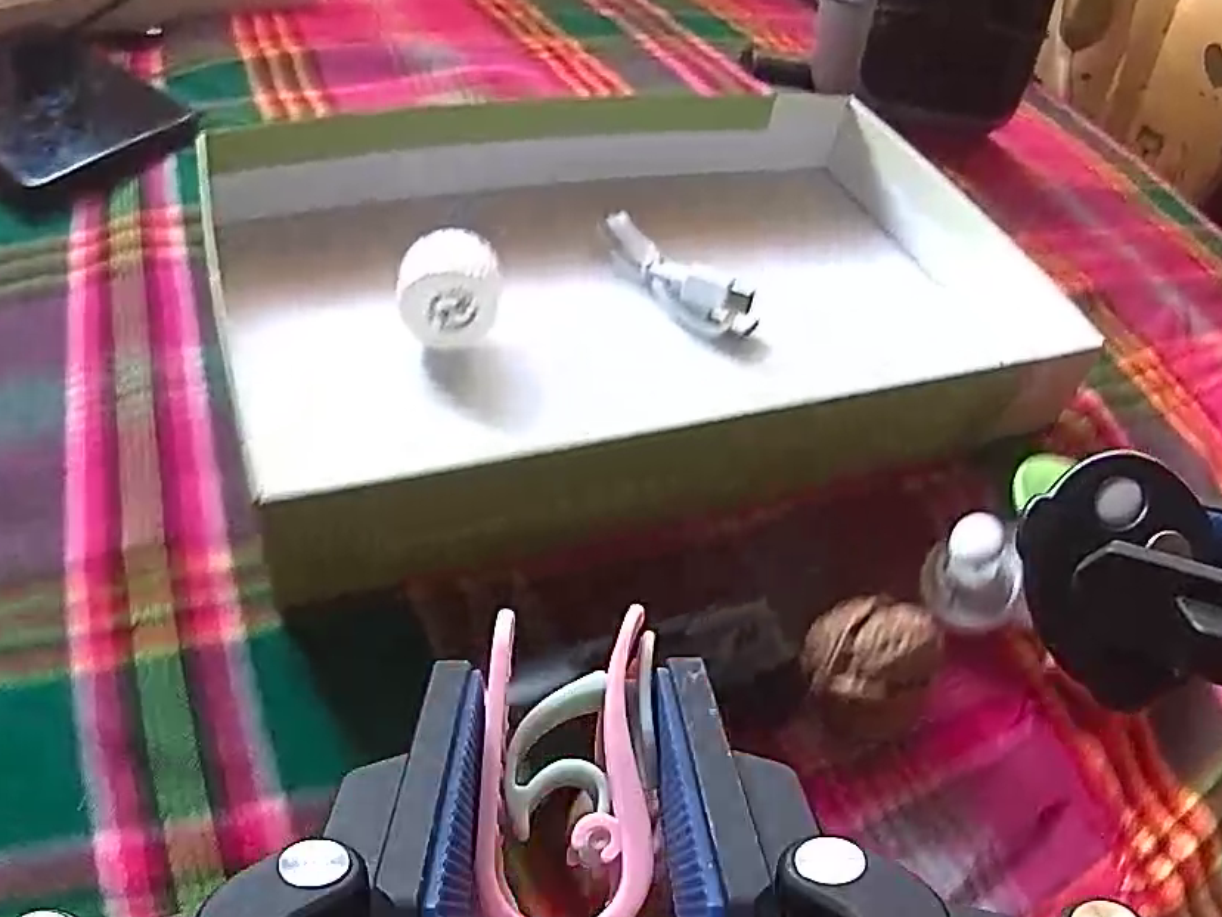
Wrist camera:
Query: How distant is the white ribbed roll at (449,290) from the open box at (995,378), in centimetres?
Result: 14.6 centimetres.
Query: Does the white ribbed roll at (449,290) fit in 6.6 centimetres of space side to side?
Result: Yes.
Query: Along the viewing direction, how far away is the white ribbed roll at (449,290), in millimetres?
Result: 229 millimetres.
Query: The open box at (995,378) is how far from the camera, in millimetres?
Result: 223 millimetres.
